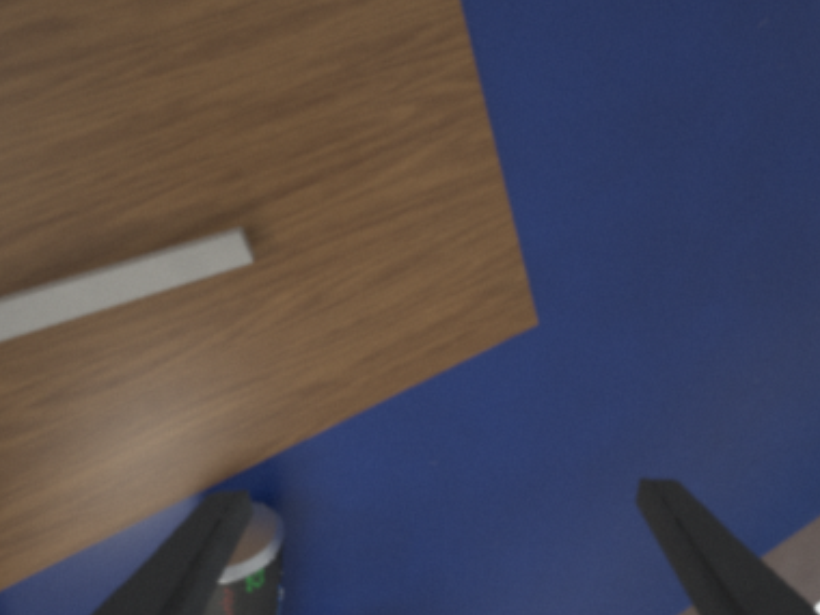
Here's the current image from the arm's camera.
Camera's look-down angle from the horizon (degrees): 65
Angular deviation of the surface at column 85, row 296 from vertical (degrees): 90
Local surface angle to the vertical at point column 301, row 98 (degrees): 90
